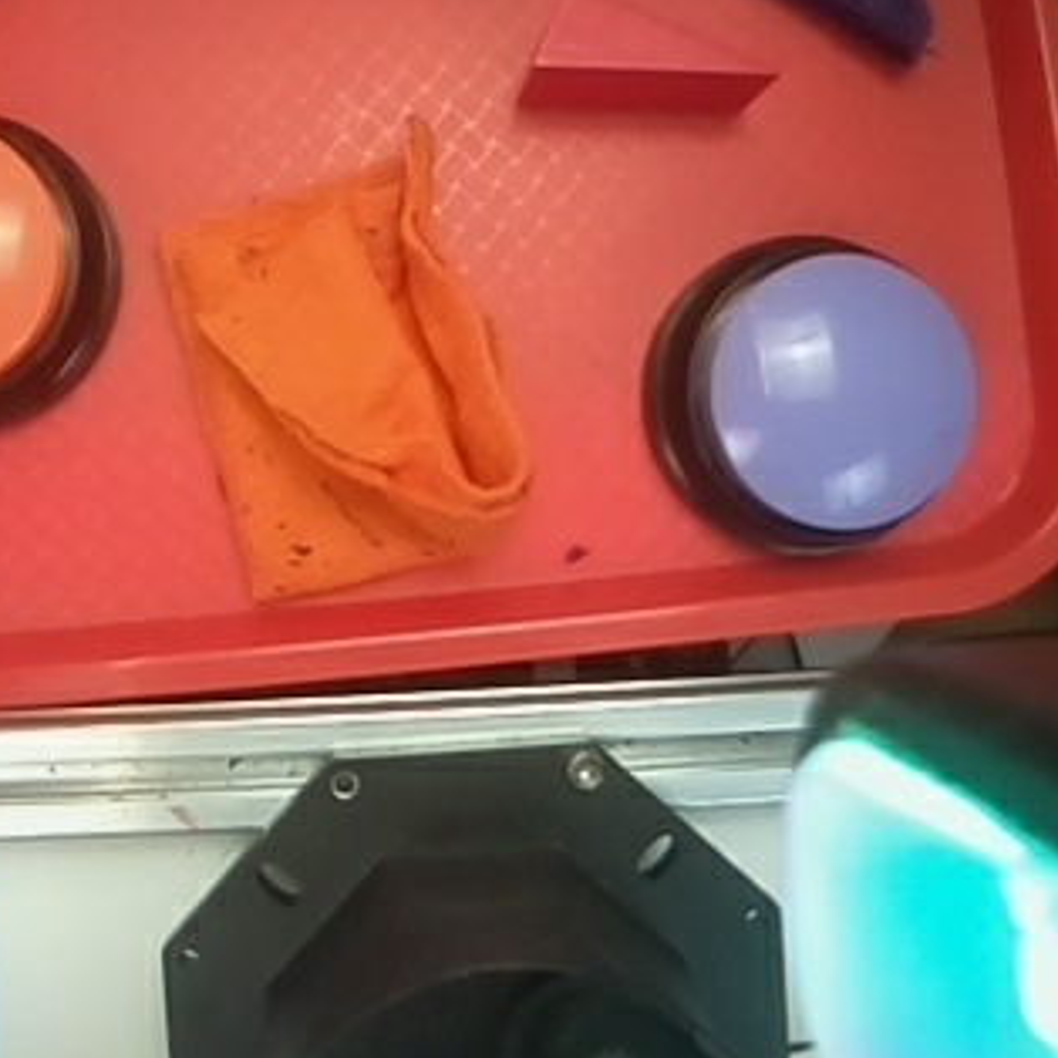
Does the right side of the frame lie nearer to the rag than the left side does?
Answer: no
Of the two upright gridlines in a rule-of-thirds overlay, which one, right or left, is closer to the rag?
Answer: left
